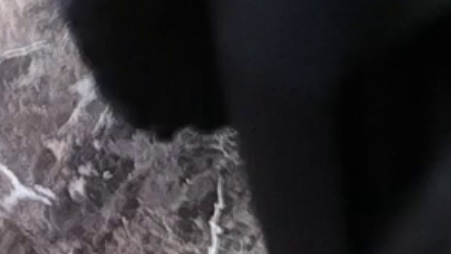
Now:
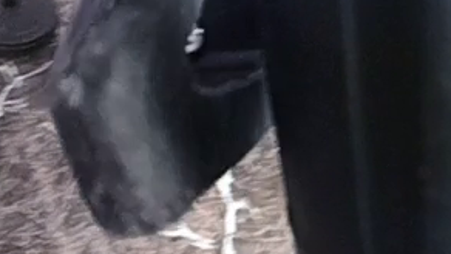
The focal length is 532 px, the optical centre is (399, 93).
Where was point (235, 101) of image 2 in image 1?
moved
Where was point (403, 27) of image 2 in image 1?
moved
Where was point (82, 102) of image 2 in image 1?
moved
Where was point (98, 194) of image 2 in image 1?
on the gripper
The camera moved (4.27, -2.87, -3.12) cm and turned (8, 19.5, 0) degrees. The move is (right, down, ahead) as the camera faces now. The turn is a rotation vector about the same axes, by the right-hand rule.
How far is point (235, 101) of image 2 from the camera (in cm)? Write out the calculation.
In image 1: it moved, so can't triangulate
Estimated depth ≈ 7.5 cm
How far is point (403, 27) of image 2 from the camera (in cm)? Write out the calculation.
In image 1: it moved, so can't triangulate
Estimated depth ≈ 4.1 cm
